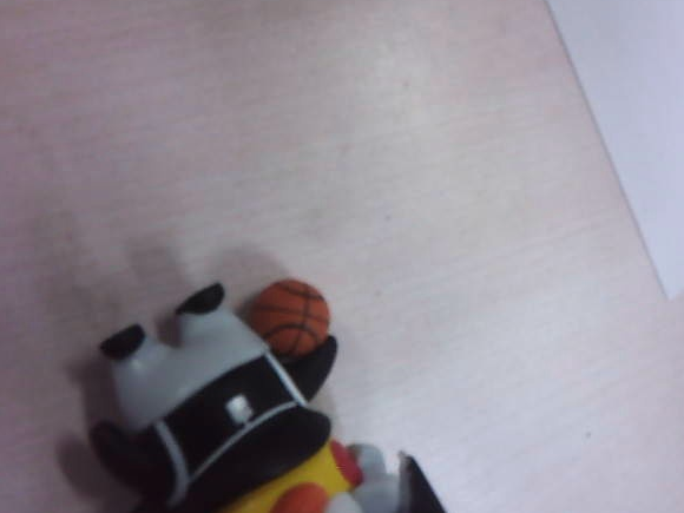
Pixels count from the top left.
Q: The point at (93, 431) vs the point at (494, 34): is the first one farther from the camera?
A: nope
Q: From where this photo was taken, how far away is the point at (78, 94) in metres?
A: 0.096 m
Q: How much depth separates the point at (287, 423) from the point at (471, 205) in metres?
A: 0.039 m
Q: distance camera the point at (135, 152)
Use metres.
A: 0.099 m
